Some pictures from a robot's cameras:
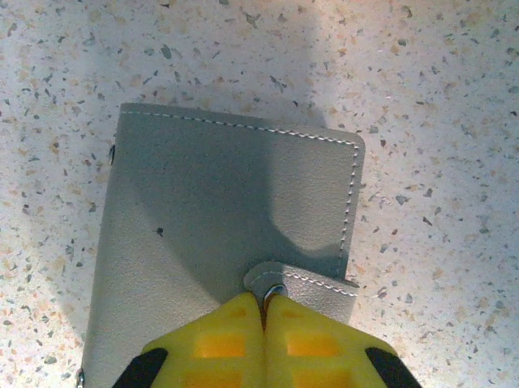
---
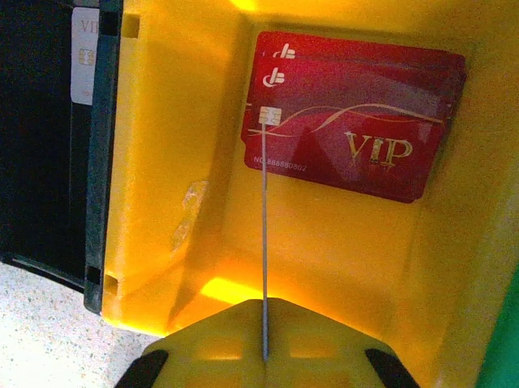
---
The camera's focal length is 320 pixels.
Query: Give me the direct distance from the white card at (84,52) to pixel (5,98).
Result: 2.0 inches
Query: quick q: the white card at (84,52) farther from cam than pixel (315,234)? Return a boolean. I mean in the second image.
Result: true
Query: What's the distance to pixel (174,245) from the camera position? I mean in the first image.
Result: 3.8 inches
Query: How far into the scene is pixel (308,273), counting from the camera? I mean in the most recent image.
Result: 6.5 inches
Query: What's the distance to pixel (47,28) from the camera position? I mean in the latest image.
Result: 7.0 inches
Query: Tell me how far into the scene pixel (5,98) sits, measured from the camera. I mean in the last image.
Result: 6.6 inches
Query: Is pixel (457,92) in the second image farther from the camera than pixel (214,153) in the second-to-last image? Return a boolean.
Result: true
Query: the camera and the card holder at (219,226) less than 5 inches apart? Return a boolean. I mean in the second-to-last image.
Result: true
